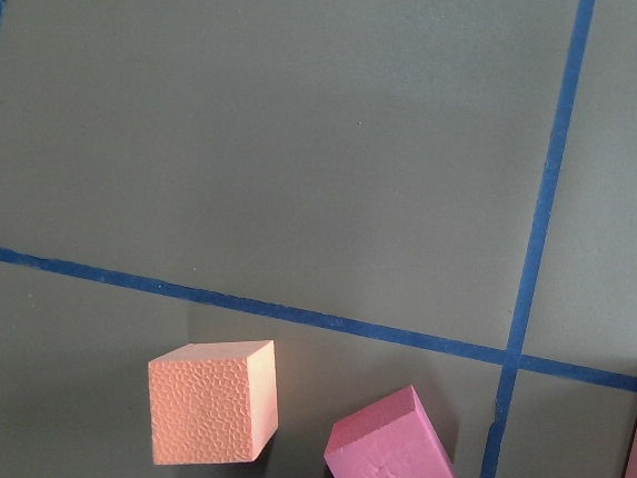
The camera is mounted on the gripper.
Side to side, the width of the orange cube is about 8.0 cm.
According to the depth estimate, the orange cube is 29.5 cm from the camera.
